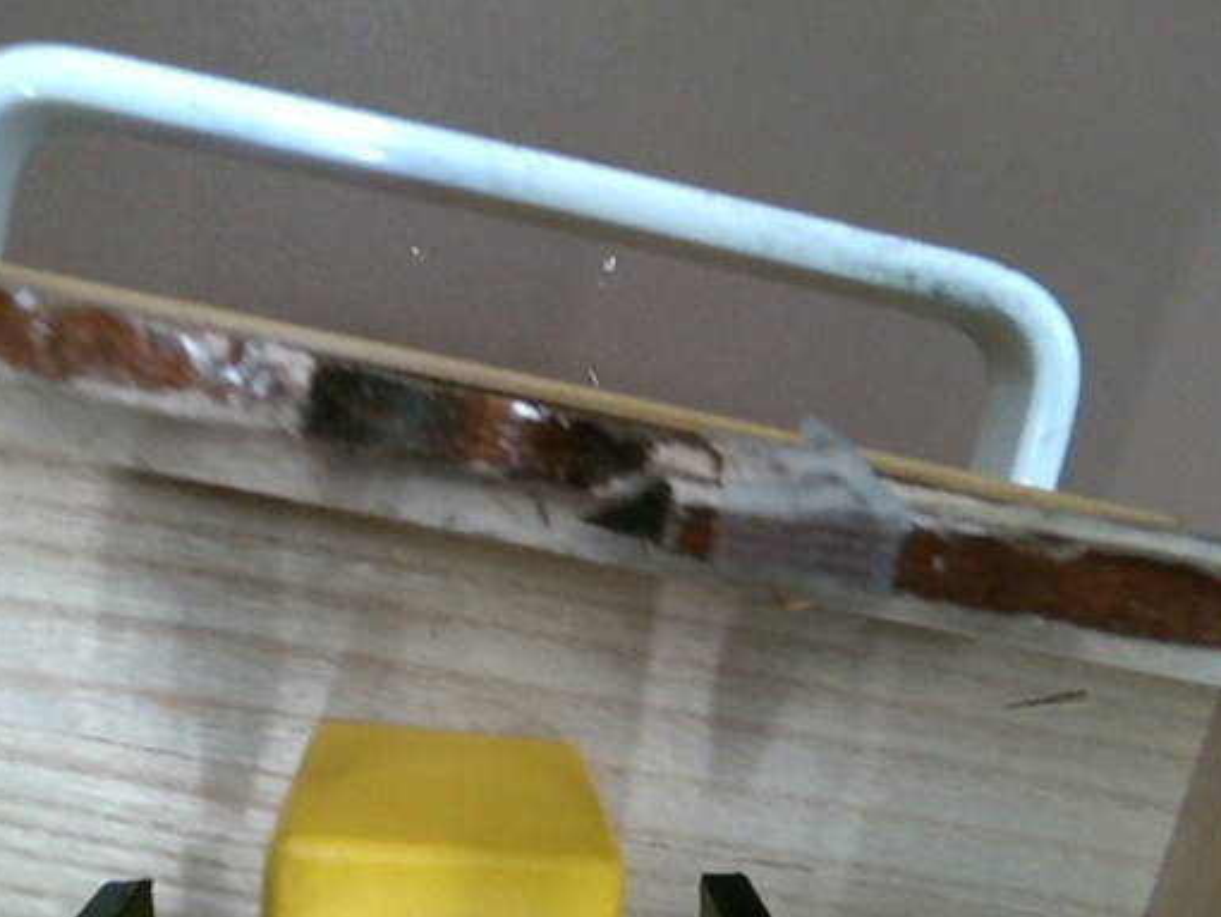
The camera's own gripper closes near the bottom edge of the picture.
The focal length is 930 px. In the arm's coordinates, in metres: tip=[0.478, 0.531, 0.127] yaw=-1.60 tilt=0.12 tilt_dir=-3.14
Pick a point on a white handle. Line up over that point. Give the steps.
White handle: at (13, 96)
Going straight down, the gripper lands at: (428, 894)
Offset right in the picture ≈ -0.050 m
Offset up in the picture ≈ 0.128 m
Picture right, in the arm's axes = (cos(yaw), sin(yaw)) = (cos(-1.60), sin(-1.60)) = (-0.029, -1.000)
Picture up, in the arm's axes = (-sin(yaw), cos(yaw)) = (1.000, -0.029)
Move = offset right · picture right + offset up · picture up = -0.050 · (-0.029, -1.000) + 0.128 · (1.000, -0.029) = (0.129, 0.046) m
Goal = tip + move = (0.478, 0.531) + (0.129, 0.046) = (0.607, 0.577) m
Length of the move = √(0.129² + 0.046²) = 0.137 m
Already lined up (within 0.02 m)? 0.137 ≥ 0.02, so no
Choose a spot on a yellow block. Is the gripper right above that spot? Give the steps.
Yellow block: at (444, 877)
Going straight down, the gripper lands at: (428, 894)
Offset right in the picture ≈ 0.005 m
Offset up in the picture ≈ 0.026 m
Picture right, in the arm's axes = (cos(yaw), sin(yaw)) = (cos(-1.60), sin(-1.60)) = (-0.029, -1.000)
Picture up, in the arm's axes = (-sin(yaw), cos(yaw)) = (1.000, -0.029)
Move = offset right · picture right + offset up · picture up = 0.005 · (-0.029, -1.000) + 0.026 · (1.000, -0.029) = (0.026, -0.006) m
Goal = tip + move = (0.478, 0.531) + (0.026, -0.006) = (0.504, 0.525) m
Length of the move = √(0.026² + (-0.006)²) = 0.027 m
Lined up (within 0.02 m)? 0.027 ≥ 0.02, so no
